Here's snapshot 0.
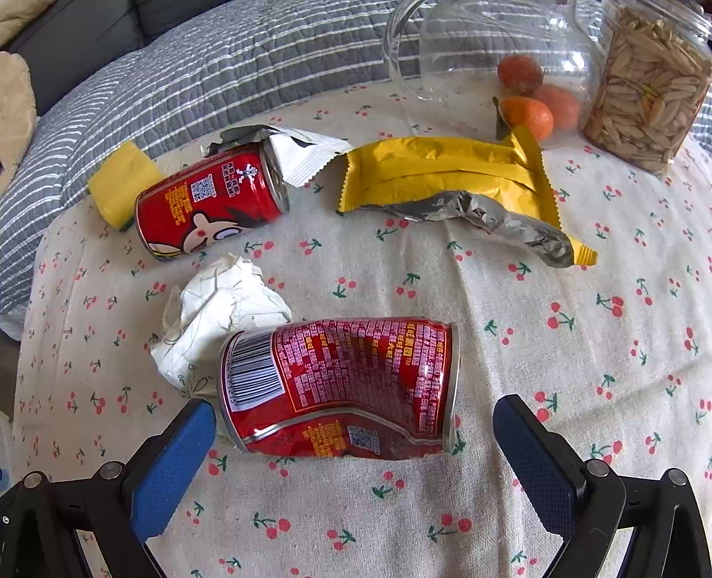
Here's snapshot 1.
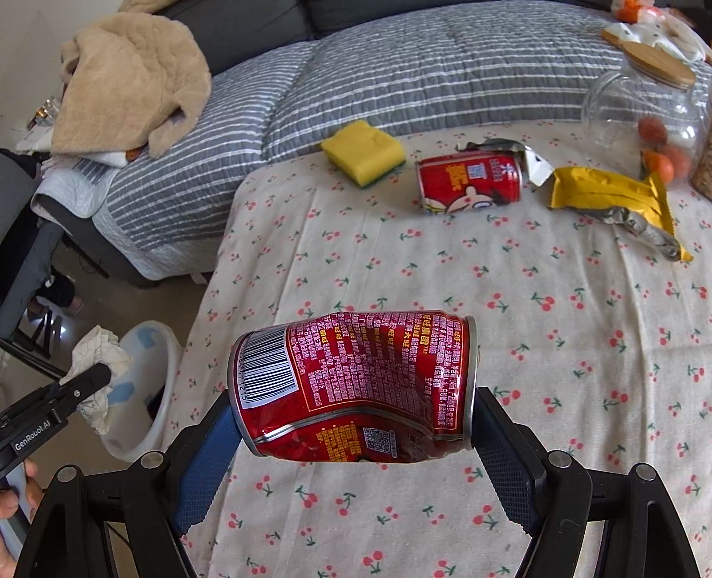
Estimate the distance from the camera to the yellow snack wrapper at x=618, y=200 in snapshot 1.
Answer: Approx. 19.9 centimeters
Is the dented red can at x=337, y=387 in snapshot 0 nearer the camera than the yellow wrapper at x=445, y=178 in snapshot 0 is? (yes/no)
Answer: Yes
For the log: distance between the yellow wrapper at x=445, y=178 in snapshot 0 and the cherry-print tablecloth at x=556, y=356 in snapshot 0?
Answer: Approx. 10.3 centimeters
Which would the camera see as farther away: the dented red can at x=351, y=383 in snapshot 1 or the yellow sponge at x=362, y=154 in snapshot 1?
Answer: The yellow sponge
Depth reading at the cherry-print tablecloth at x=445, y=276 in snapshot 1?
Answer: Approx. 24.9 centimeters
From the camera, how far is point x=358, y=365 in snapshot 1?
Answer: Approx. 10.0 centimeters
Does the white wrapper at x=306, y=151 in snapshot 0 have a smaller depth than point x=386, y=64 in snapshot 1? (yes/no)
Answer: Yes
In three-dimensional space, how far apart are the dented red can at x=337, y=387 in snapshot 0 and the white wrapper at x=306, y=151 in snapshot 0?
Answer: Approx. 12.2 centimeters
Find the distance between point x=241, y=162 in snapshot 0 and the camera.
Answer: Approx. 15.0 centimeters
